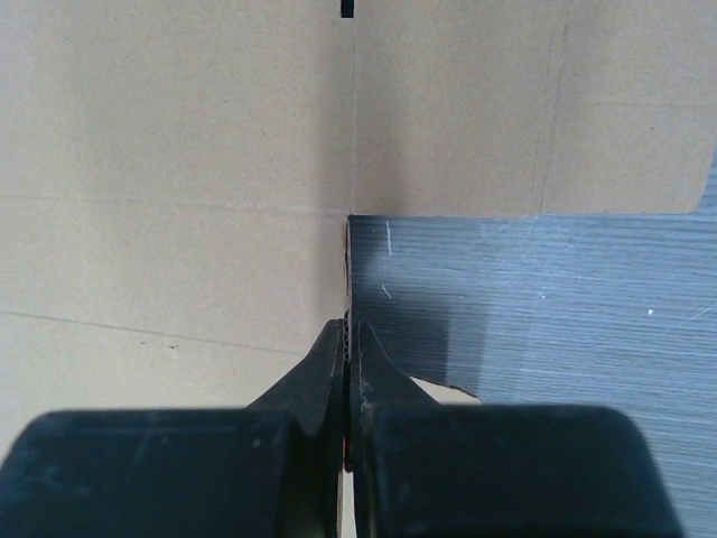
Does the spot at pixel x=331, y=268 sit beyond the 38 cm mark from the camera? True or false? False.
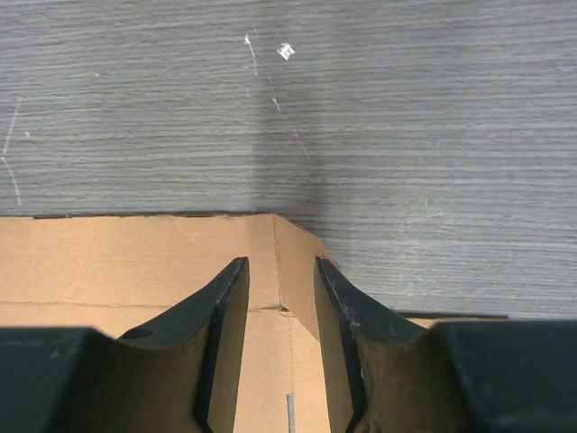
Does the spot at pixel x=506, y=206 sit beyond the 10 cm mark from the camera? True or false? True.
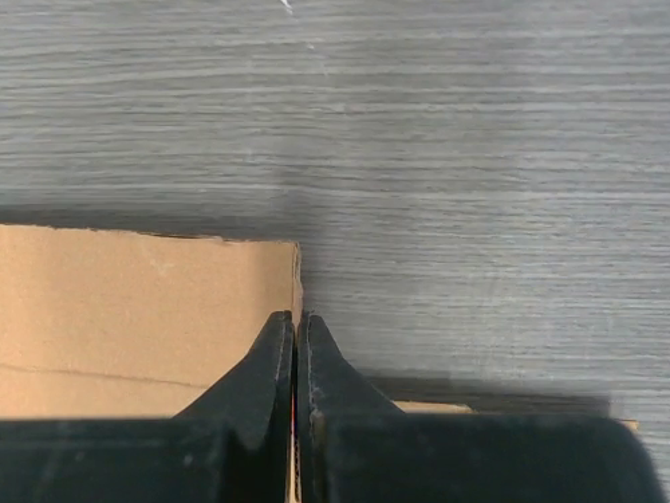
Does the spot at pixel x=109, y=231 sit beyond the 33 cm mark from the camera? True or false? False.
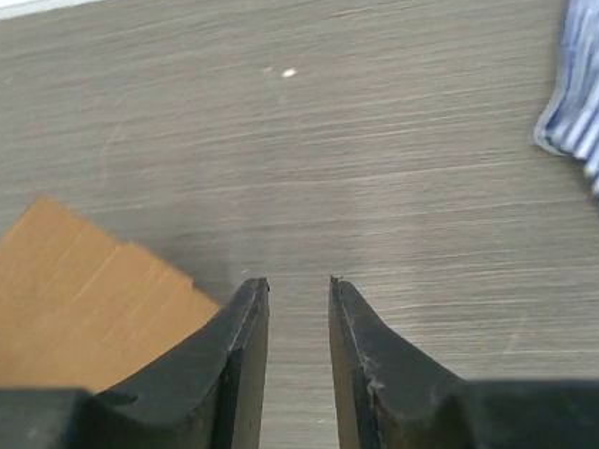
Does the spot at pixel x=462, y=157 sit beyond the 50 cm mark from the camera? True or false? False.
